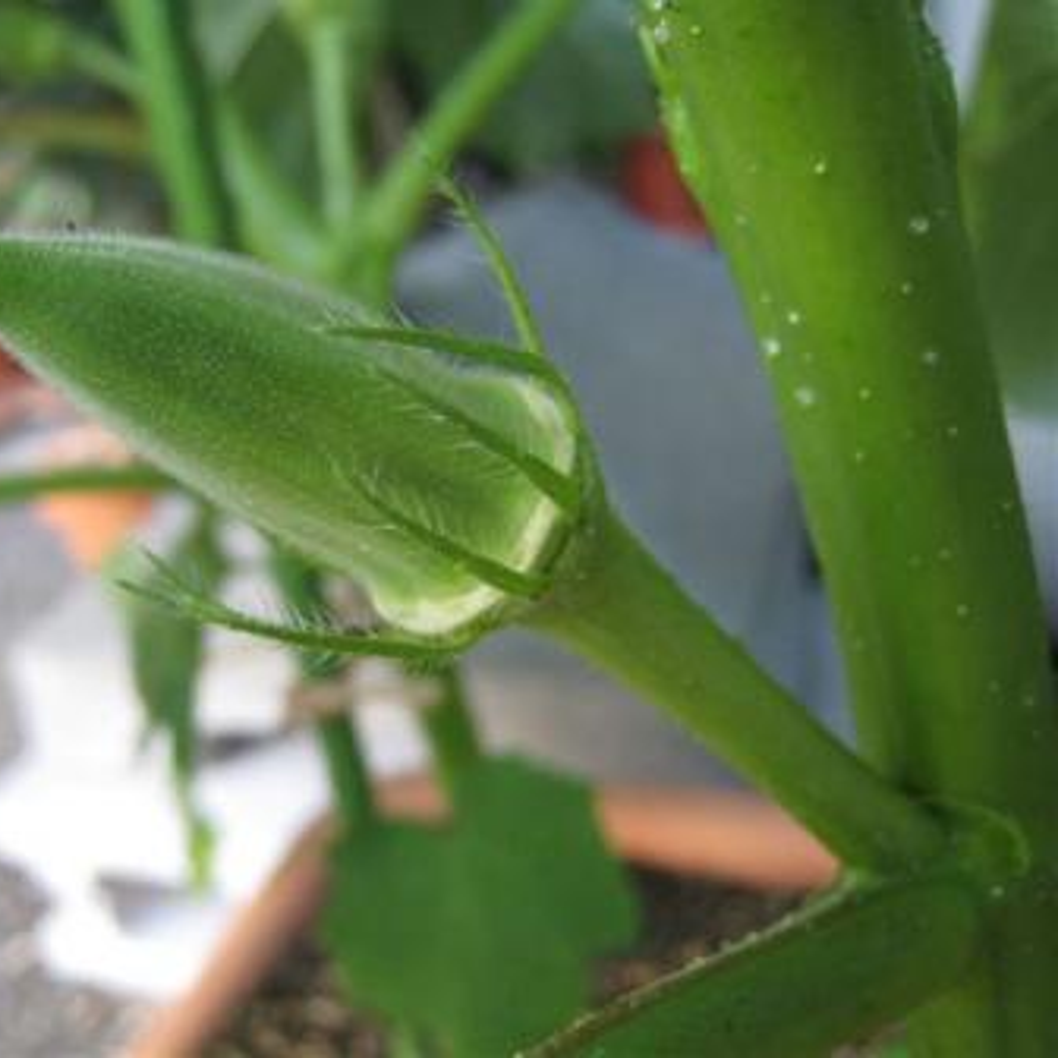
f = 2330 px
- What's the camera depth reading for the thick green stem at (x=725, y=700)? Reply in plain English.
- 15.5 cm, roughly.
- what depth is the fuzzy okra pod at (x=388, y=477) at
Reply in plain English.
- Its depth is about 15.1 cm.
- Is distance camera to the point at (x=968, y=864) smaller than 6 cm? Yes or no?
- No.
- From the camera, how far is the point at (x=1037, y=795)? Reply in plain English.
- Estimated at 15.8 cm.
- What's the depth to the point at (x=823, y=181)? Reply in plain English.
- 14.6 cm from the camera.
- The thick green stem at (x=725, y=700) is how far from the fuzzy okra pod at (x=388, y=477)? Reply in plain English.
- It comes to 2.7 cm.
